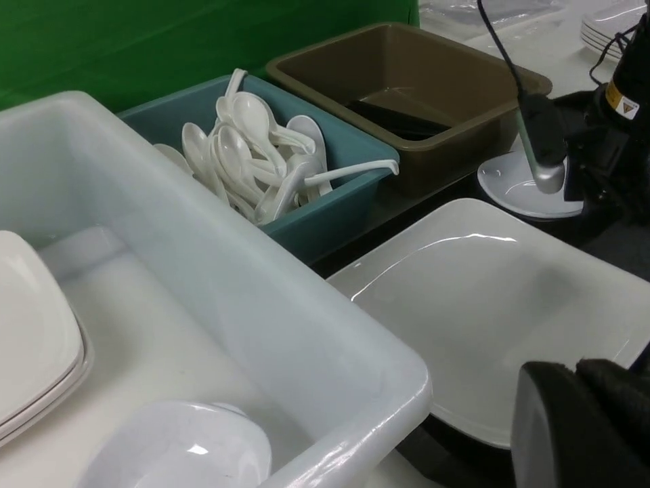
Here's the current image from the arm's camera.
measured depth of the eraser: No eraser in this image
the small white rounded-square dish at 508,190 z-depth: 27.1 inches
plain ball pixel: Can't see any plain ball
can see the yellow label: Yes
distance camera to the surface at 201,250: 19.6 inches
